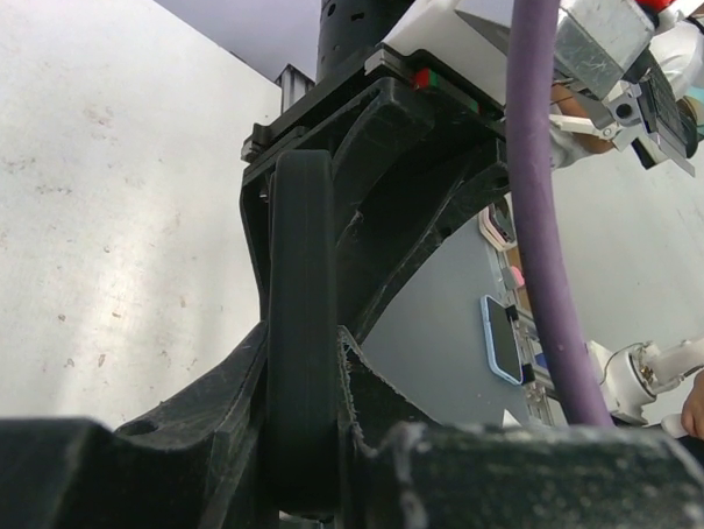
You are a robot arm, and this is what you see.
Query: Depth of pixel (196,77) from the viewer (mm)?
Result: Around 639 mm.
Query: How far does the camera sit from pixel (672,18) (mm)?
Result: The depth is 153 mm.
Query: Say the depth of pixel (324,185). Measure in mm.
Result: Its depth is about 99 mm.
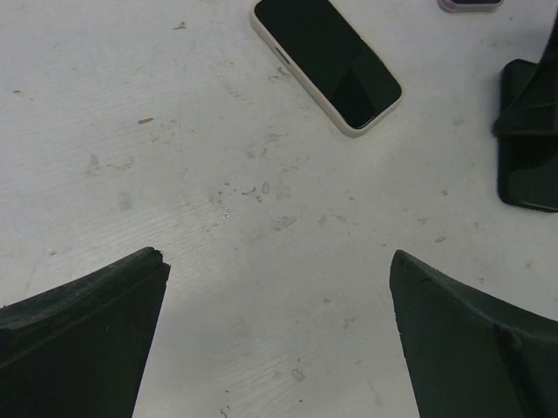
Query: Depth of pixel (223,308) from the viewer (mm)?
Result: Around 296 mm.
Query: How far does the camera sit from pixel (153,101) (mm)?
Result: The depth is 314 mm.
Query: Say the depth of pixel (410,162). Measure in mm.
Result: Its depth is about 349 mm.
